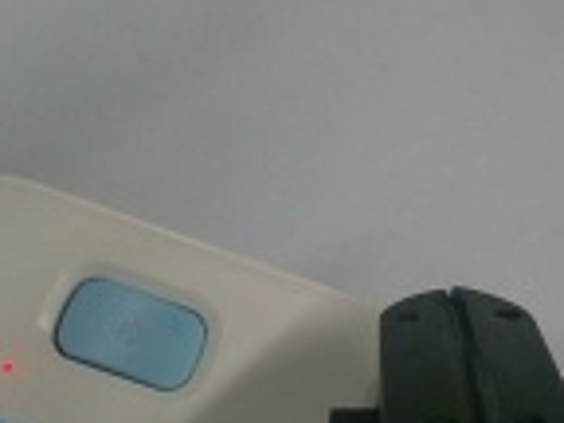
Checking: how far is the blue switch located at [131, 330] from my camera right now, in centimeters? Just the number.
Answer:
11.1
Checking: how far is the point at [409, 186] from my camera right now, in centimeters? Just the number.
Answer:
15.8
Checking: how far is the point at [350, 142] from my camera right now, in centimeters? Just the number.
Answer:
16.0
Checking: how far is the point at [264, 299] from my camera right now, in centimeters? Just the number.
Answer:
11.6
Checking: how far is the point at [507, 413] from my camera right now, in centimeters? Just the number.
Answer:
7.7
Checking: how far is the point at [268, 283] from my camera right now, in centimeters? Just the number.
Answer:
11.7
